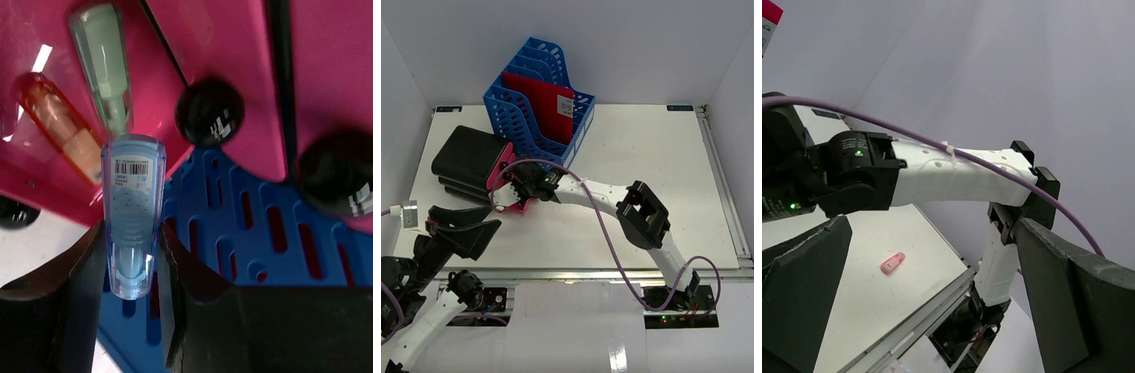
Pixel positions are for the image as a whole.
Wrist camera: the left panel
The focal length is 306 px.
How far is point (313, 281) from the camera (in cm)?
18.9
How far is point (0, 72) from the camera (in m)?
0.15
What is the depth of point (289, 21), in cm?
7.9
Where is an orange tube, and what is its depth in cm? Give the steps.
Pixel: (55, 124)
Opposite edges: (49, 140), (80, 114)
Span in the image = √((80 - 49)² + (140 - 114)²) = 40 px
True span ≈ 2.3 cm
Depth = focal length · true span / span in the image = 306 · 2.3 / 40 = 17.6 cm
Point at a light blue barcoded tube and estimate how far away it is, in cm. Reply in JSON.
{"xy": [130, 210], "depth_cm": 13.3}
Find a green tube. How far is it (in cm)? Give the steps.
Pixel: (102, 62)
Opposite edges: (84, 73), (127, 67)
Span in the image = √((127 - 84)² + (73 - 67)²) = 43 px
True span ≈ 2.4 cm
Depth = focal length · true span / span in the image = 306 · 2.4 / 43 = 17.1 cm
